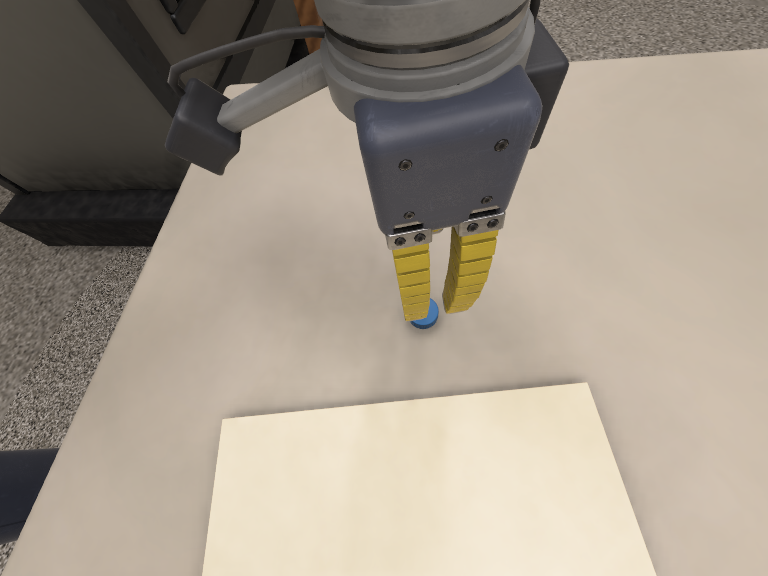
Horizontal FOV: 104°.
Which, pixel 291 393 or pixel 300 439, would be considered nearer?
pixel 300 439

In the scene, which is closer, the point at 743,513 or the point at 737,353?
the point at 743,513

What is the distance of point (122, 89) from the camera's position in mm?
884

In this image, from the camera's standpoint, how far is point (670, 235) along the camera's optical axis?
0.350 metres

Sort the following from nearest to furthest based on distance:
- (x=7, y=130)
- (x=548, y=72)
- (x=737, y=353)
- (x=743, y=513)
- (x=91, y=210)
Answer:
(x=548, y=72)
(x=743, y=513)
(x=737, y=353)
(x=7, y=130)
(x=91, y=210)

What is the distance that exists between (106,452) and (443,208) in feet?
1.403

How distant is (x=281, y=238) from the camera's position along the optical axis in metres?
0.411

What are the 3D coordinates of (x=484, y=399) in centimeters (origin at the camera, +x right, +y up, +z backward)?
(9.6, -10.6, -28.9)

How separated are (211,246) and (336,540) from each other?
37.3 centimetres

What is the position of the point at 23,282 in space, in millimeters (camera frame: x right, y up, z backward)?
(-1729, 26, -1455)

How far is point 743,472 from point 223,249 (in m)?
0.583

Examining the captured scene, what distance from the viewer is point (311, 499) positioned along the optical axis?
271 millimetres

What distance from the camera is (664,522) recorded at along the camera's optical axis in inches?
9.71

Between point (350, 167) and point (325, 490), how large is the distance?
1.323ft

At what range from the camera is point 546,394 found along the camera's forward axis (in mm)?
285

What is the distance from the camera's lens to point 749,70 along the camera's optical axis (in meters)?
0.442

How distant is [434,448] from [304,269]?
250mm

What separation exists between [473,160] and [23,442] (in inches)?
71.83

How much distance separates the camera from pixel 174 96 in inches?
34.50

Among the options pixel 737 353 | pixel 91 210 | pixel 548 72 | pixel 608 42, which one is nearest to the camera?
pixel 548 72

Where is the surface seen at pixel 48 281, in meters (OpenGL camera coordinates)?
(-1.593, 0.031, -1.440)

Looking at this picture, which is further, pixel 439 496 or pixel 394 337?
pixel 394 337

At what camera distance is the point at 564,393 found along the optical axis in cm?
28.3
